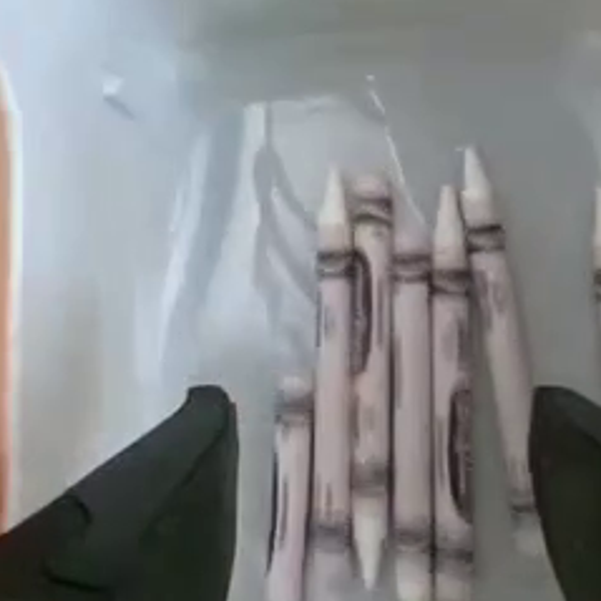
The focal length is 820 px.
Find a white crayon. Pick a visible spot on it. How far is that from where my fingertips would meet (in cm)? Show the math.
Where the fingertips would meet: pixel (399, 421), depth ≈ 10.9 cm
White crayon: pixel (486, 232), depth ≈ 18.7 cm
Ahead = object depth − fingertip depth = 18.7 − 10.9 = 7.8 cm
Right of the fingertips ≈ 2.7 cm
Down from the fingertips ≈ -3.0 cm
Distance = √(ahead² + right² + down²) = √(7.8² + 2.7² + (-3.0)²) = 8.8 cm
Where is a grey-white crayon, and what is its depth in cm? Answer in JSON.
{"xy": [451, 277], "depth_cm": 18.6}
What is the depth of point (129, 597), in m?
0.060
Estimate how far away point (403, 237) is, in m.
0.189
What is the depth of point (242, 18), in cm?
18.5
